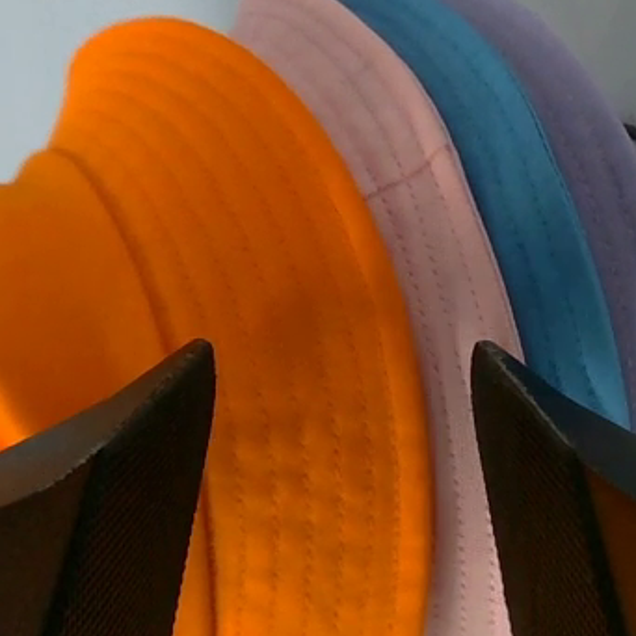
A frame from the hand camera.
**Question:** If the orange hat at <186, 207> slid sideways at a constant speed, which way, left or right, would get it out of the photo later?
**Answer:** right

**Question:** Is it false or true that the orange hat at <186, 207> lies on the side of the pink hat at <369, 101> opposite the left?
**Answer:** false

